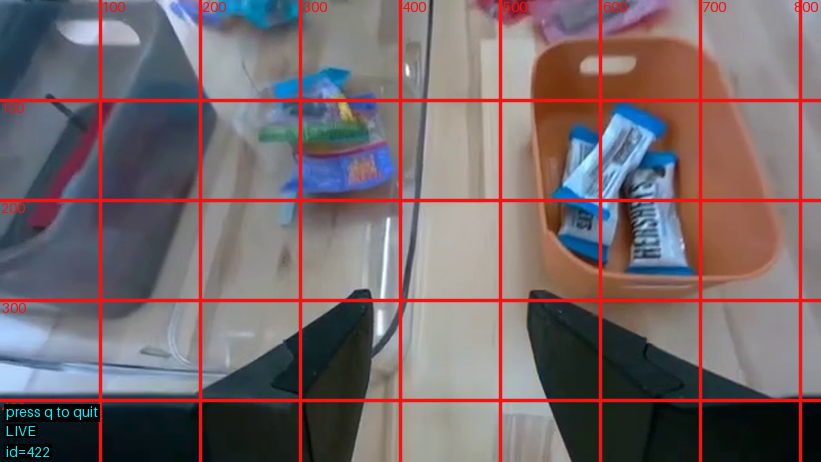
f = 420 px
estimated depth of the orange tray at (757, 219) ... 19.8 centimeters
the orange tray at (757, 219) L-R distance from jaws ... right: 15.5 centimeters
